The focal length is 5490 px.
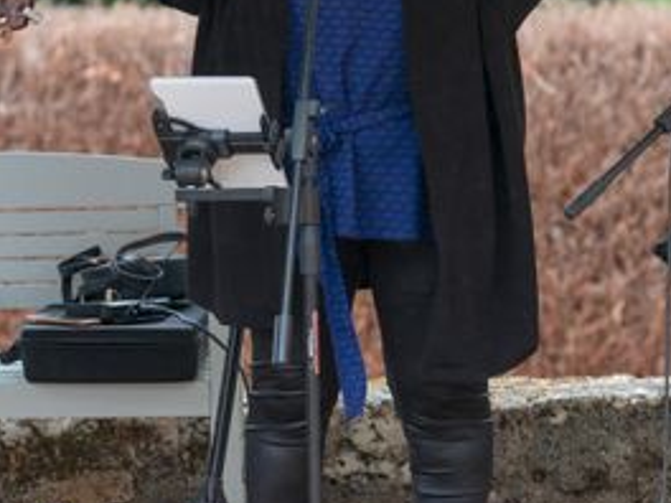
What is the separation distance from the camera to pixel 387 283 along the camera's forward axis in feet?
32.4

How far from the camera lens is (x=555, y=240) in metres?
16.3

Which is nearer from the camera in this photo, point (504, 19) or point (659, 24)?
point (504, 19)

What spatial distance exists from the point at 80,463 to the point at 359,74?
2.71m

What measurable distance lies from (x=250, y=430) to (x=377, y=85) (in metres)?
0.74

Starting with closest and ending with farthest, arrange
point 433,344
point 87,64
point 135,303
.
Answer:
point 433,344
point 135,303
point 87,64

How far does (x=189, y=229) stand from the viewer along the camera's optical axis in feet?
33.5

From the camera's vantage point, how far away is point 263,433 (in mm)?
10009

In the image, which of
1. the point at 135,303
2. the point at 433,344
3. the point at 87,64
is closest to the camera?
the point at 433,344

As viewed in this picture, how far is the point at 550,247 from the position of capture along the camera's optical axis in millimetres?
16352

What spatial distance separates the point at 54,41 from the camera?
1640cm

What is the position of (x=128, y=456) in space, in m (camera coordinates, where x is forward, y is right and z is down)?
(12.21, -0.46, 0.45)

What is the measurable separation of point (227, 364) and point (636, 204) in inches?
229

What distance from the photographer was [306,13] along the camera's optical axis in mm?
9709

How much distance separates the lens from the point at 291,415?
9988 millimetres

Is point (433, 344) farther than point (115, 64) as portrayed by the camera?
No

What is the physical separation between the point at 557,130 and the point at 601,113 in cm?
15

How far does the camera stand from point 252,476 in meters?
10.0

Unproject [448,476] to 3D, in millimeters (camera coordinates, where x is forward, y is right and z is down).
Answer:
(9788, 201, 401)

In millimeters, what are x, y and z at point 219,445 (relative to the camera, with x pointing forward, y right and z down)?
(10585, -223, 375)

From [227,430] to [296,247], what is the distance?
1.71m

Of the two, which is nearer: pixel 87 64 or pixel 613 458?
pixel 613 458

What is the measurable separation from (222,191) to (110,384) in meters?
2.16
